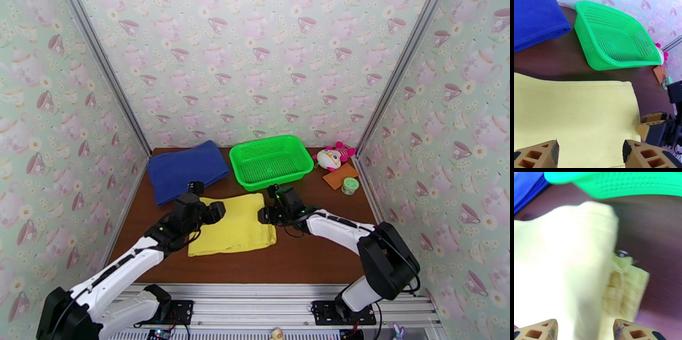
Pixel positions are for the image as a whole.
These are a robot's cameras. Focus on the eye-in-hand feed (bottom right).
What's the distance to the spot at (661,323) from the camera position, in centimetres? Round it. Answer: Its depth is about 12 cm.
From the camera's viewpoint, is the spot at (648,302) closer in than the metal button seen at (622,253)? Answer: yes
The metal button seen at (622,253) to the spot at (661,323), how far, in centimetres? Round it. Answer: Close to 12 cm.
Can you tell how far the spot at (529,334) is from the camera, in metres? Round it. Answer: It's about 0.05 m away.
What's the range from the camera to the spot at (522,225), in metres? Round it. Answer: Approximately 0.22 m.
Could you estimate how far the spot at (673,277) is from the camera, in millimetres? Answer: Looks like 129 mm.
